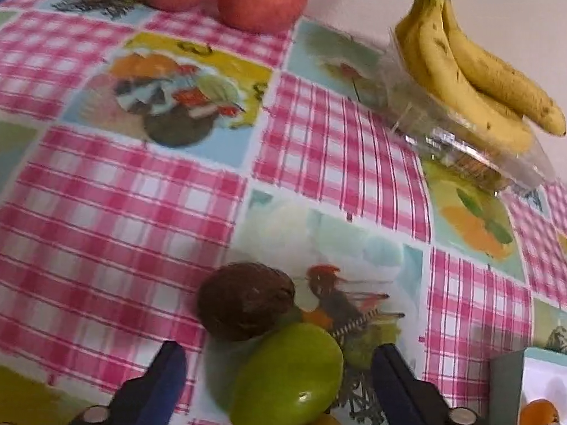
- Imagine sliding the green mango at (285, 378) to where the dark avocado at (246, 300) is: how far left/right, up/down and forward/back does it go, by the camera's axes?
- 15 mm left, 28 mm up and 12 mm forward
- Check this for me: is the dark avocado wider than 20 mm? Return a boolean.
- true
